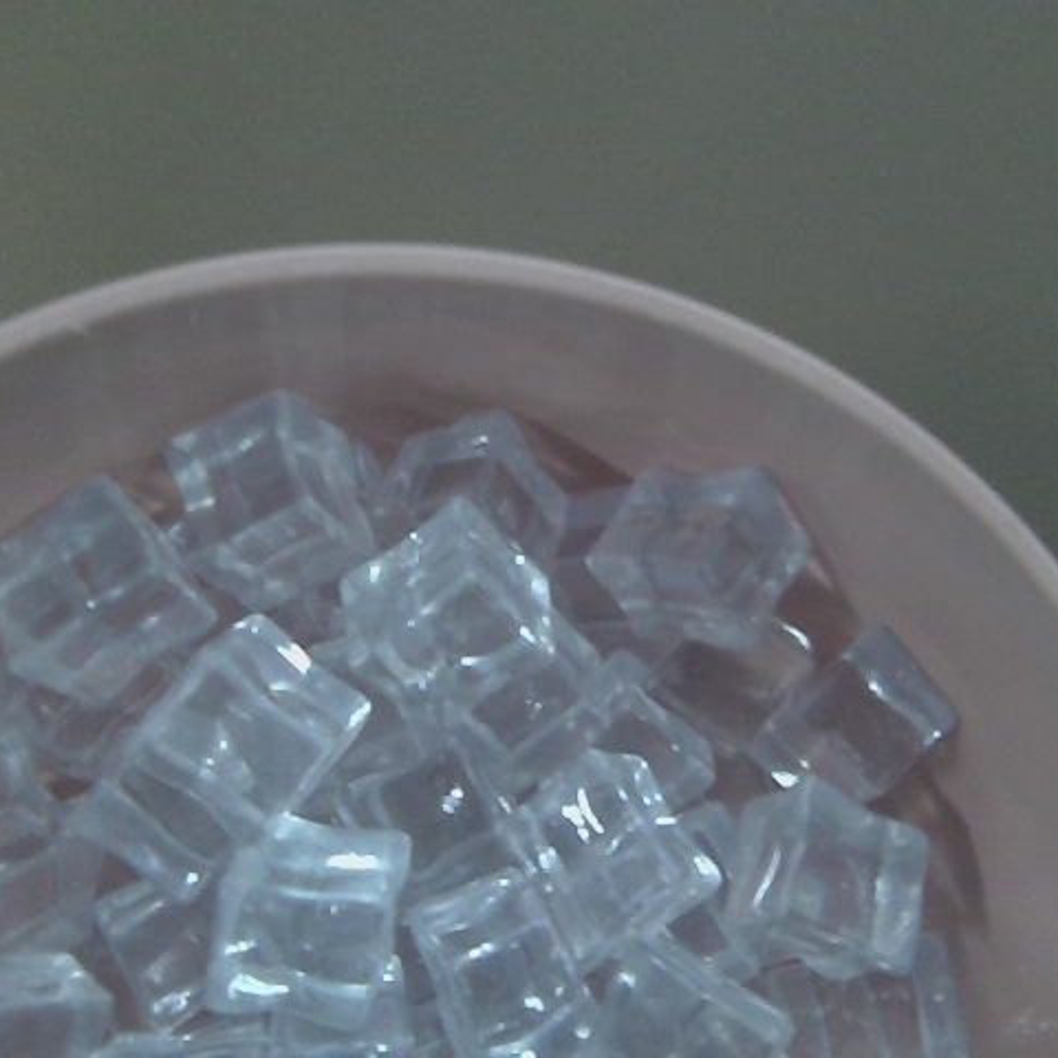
Would the ice @ (89, 594) go between two walls 40 mm apart?
Answer:
Yes
Tell me the distance from the viewpoint to the ice @ (89, 594).
Answer:
It's 154 mm away.
